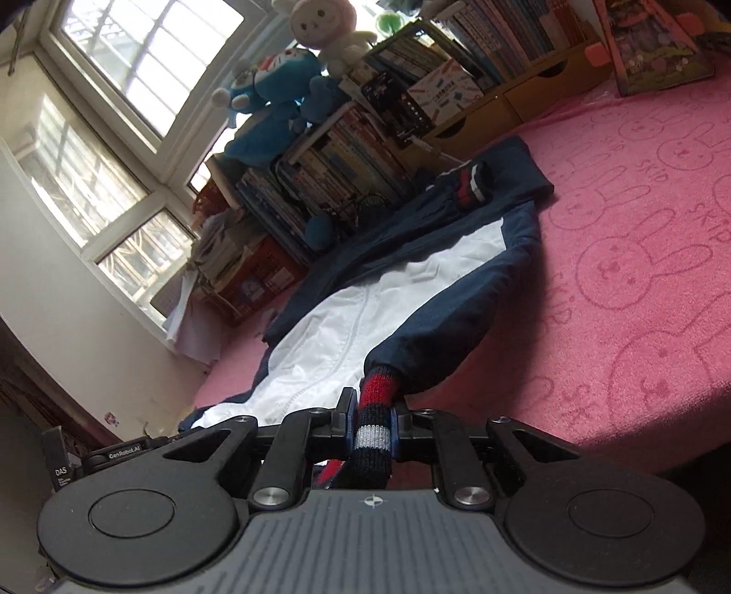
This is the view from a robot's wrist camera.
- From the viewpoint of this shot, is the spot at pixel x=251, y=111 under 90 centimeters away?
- yes
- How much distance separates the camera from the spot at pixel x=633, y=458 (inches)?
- 4.7 inches
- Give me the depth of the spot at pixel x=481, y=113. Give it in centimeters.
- 52.6 centimeters
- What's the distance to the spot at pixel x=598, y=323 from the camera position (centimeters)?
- 17.6 centimeters
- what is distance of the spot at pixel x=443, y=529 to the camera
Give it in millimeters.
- 48 millimeters
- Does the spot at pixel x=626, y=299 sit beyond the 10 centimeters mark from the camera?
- yes
